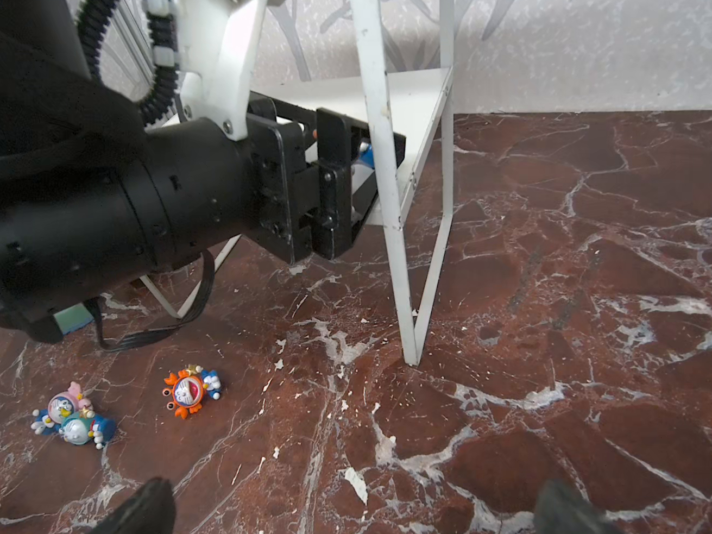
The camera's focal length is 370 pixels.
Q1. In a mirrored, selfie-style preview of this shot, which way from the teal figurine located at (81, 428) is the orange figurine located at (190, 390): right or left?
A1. Left.

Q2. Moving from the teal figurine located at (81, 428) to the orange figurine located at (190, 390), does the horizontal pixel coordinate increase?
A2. Yes.

